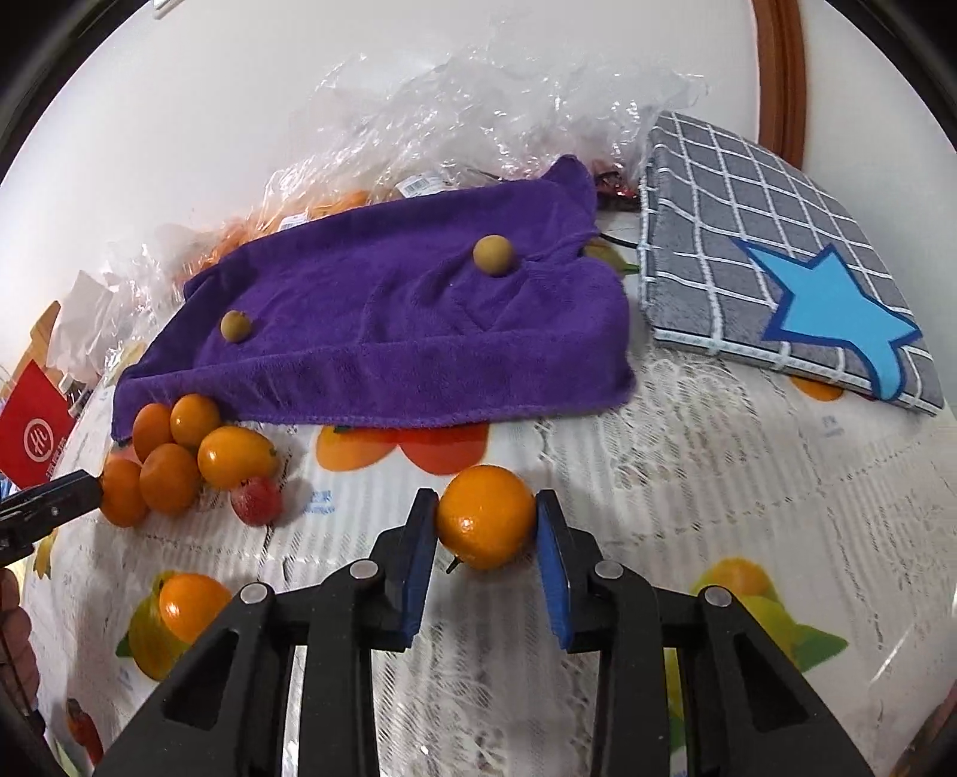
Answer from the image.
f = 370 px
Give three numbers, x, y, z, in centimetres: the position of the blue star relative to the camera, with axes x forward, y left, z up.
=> (18.3, -20.7, 10.5)
